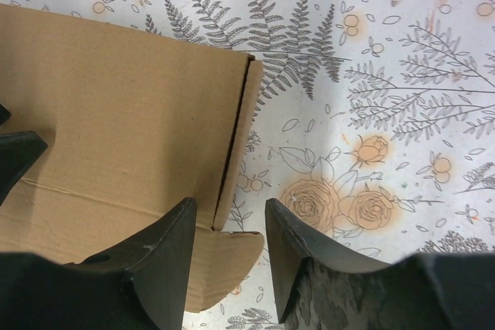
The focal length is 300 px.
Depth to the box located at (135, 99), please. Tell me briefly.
15.5 cm, roughly.

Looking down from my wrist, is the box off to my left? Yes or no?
yes

